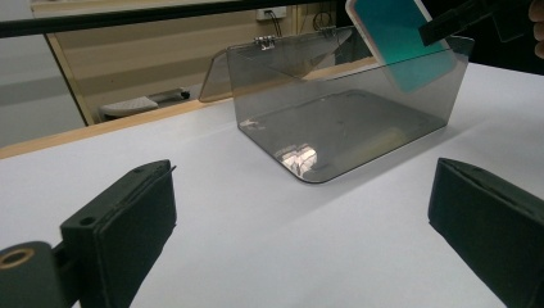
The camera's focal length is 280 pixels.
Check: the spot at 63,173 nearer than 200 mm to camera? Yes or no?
no

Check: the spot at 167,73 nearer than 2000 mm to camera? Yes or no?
yes

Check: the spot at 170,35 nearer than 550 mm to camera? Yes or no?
no

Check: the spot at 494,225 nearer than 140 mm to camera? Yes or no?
yes

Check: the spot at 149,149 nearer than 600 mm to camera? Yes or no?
yes

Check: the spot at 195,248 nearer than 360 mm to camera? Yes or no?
yes

